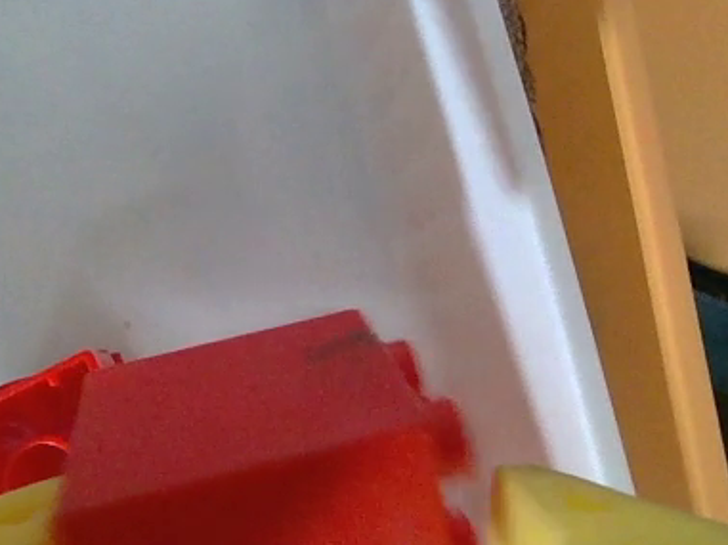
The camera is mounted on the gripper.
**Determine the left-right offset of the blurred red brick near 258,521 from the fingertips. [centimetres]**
Left by 0.4 cm

